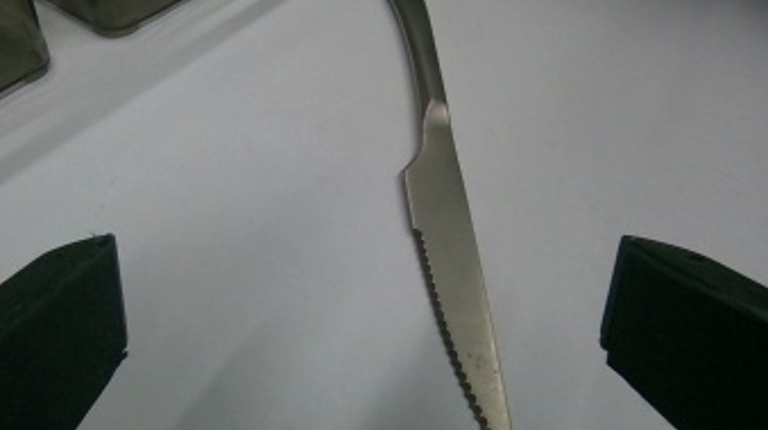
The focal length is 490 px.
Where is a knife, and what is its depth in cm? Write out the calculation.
Location: (438, 202)
Endpoints: (412, 231), (470, 219)
Apparent span = sqrt((470 - 412)^2 + (231 - 219)^2) = 59 px
Real span ≈ 2.0 cm
Depth = focal length * real span / apparent span = 490 * 2.0 / 59 = 16.6 cm
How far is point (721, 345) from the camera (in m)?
0.062
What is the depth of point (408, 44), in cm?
22.1
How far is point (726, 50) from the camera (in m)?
0.260
